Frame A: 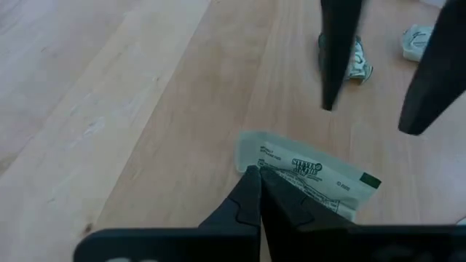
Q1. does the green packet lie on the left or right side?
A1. right

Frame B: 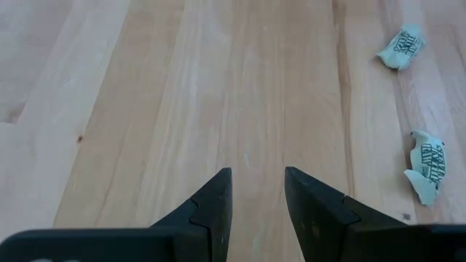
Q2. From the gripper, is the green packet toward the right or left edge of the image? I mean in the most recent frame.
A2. right

